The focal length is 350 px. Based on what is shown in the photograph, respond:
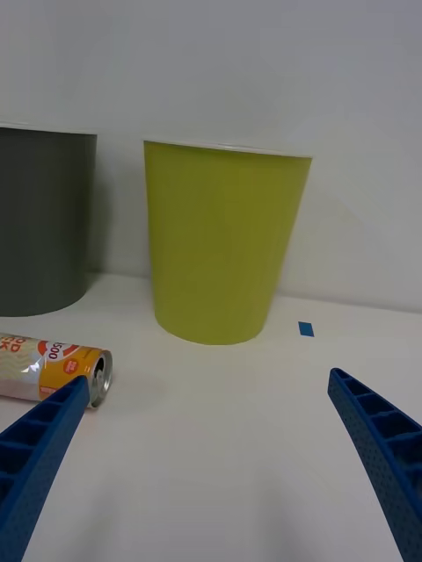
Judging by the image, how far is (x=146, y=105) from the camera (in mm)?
486

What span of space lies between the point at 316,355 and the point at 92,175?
37.4cm

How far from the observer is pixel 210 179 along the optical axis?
337 mm

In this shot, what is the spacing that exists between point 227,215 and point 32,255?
243 millimetres

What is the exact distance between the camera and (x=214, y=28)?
17.31 inches

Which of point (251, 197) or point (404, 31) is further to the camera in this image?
point (404, 31)

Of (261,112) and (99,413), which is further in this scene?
(261,112)

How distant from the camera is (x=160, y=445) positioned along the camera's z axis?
285mm

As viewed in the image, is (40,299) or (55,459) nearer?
(55,459)

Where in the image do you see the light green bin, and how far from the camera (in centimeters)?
(222, 241), 36.9 centimeters

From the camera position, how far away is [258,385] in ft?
1.211

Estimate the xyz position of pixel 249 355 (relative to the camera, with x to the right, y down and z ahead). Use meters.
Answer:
(0.048, 0.089, 0.417)

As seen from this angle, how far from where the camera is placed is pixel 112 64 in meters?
0.466

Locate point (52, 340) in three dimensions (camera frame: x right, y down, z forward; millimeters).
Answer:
(-186, 69, 405)

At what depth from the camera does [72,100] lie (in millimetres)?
490

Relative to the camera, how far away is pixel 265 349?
431mm

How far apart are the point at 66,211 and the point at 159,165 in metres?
0.144

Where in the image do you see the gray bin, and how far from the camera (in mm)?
(40, 220), 402 mm

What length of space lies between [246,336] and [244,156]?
22.4cm
